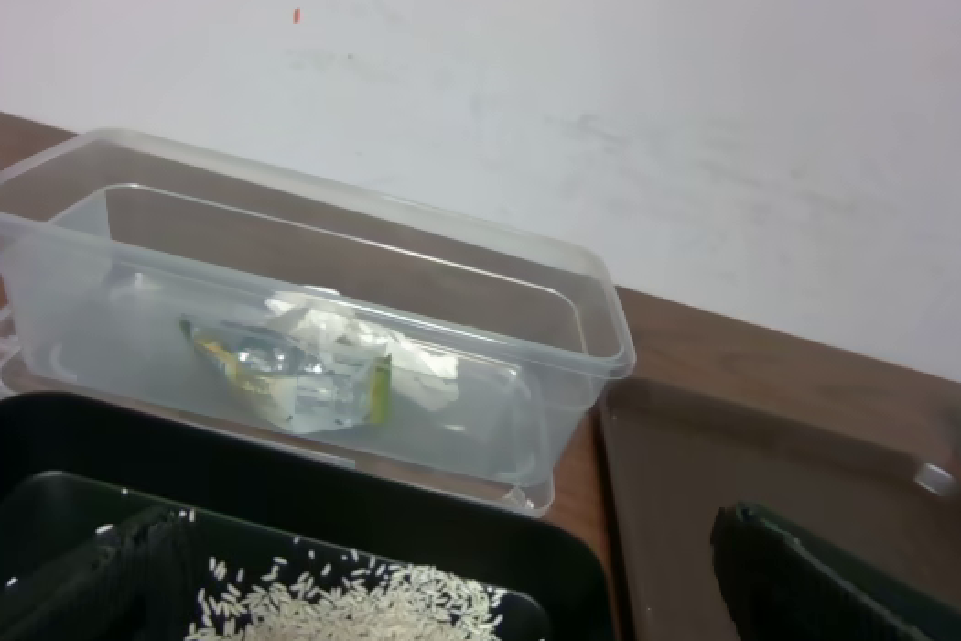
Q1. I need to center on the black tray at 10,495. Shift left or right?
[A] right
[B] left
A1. [B]

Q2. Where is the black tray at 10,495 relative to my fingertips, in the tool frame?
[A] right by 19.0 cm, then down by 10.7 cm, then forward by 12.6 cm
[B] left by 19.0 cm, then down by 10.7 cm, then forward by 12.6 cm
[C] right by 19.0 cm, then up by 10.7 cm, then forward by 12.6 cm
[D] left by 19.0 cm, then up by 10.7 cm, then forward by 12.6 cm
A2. [B]

